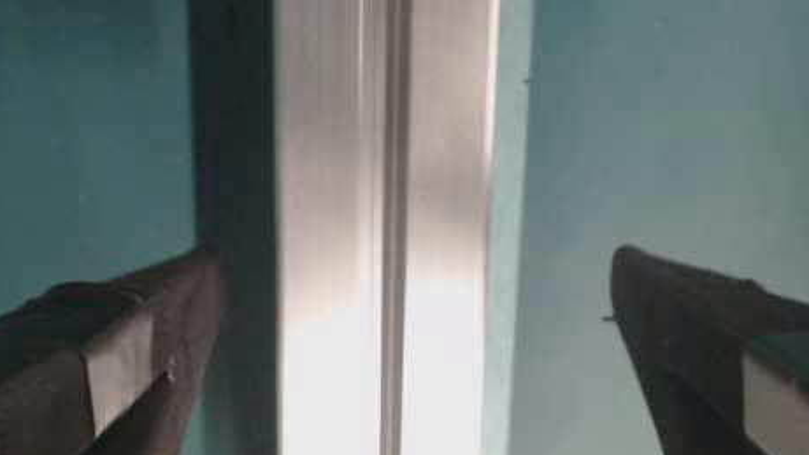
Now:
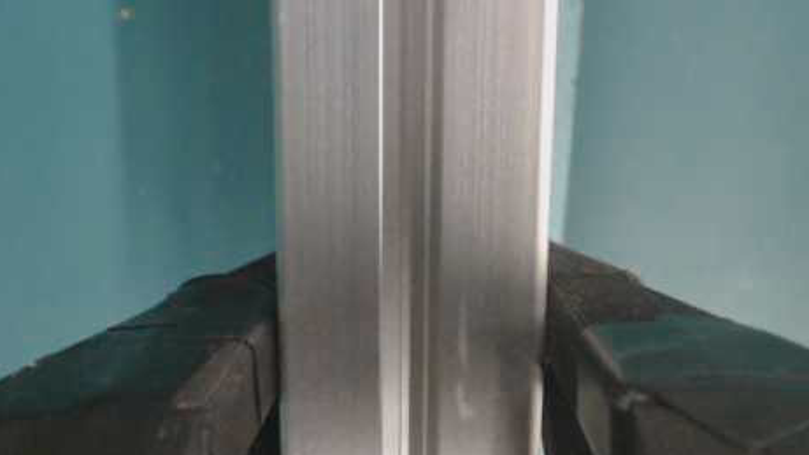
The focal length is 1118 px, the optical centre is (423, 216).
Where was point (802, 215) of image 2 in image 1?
out of view
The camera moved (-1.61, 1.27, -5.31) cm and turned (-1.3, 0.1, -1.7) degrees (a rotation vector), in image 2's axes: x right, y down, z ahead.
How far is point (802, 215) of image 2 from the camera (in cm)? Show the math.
Same point in image 1: out of view, so can't triangulate
Depth ~ 27.0 cm
